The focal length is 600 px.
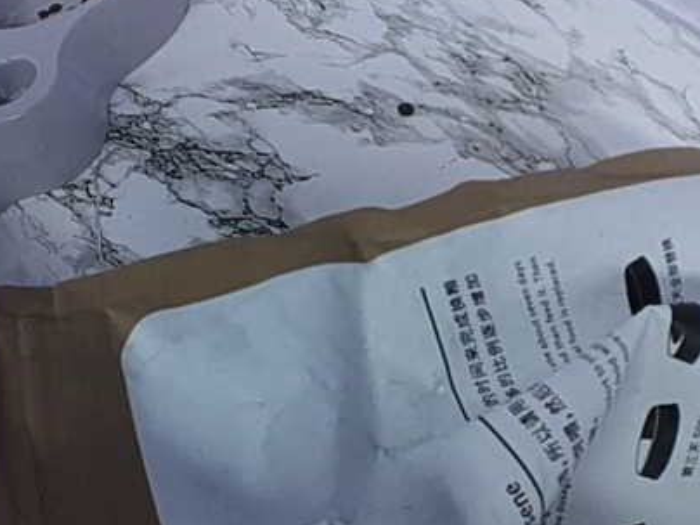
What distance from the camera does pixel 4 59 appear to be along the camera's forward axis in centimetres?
27.5

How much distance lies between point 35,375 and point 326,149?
0.239 m

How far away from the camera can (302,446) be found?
0.326 ft

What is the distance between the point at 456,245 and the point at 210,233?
0.632 ft

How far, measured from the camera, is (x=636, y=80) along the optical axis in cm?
36.4

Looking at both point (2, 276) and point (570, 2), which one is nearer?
point (2, 276)

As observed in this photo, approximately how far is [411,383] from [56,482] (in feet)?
0.221

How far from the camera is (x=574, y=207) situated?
0.417 feet

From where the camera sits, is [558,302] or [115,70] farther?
[115,70]

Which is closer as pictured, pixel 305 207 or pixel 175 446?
pixel 175 446

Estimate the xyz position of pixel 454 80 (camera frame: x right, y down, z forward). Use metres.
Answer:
(0.064, -0.110, 0.347)

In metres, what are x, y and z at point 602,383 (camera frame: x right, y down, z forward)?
(0.050, 0.023, 0.109)

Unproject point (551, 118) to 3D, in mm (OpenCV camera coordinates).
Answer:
(121, -87, 340)

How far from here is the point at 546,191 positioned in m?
0.129

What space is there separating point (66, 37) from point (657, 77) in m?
0.374

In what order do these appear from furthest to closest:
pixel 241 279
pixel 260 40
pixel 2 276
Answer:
pixel 260 40 → pixel 2 276 → pixel 241 279

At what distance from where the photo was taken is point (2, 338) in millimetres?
100

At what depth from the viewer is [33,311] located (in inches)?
4.15

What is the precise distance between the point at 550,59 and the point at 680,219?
270 millimetres

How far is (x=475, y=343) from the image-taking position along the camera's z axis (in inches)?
4.58

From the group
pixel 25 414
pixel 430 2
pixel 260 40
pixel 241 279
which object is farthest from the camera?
pixel 430 2

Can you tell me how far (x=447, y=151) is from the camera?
1.060 ft

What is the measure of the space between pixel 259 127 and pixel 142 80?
3.25 inches
